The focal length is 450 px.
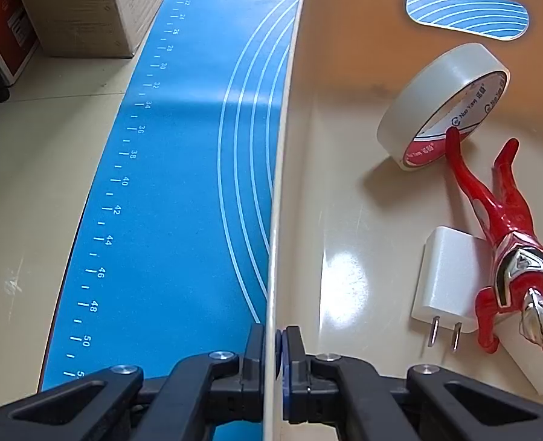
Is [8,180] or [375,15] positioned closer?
[375,15]

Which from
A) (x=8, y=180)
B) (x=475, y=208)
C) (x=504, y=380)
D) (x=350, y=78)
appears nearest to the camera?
(x=504, y=380)

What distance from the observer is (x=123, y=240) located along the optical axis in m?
0.242

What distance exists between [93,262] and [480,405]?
0.213 m

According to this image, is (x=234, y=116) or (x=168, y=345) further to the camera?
(x=234, y=116)

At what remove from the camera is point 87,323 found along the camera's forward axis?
0.721 ft

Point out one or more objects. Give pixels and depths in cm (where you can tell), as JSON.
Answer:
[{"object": "cream bin", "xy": [289, 171]}, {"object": "tape roll", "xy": [443, 105]}, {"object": "white charger plug", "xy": [446, 277], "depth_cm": 20.9}]

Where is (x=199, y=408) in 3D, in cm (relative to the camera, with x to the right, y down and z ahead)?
(-1.3, 3.4, 7.7)

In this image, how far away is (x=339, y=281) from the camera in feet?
0.750

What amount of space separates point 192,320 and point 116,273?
5.0cm

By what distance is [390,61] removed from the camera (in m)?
0.262

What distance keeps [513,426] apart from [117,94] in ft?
3.076

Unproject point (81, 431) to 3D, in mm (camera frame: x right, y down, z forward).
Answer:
(-31, 34, 63)

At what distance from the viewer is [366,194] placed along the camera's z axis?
0.253m

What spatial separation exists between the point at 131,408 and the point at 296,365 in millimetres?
39

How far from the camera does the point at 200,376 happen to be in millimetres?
88

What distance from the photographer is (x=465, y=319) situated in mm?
201

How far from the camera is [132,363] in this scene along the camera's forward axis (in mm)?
211
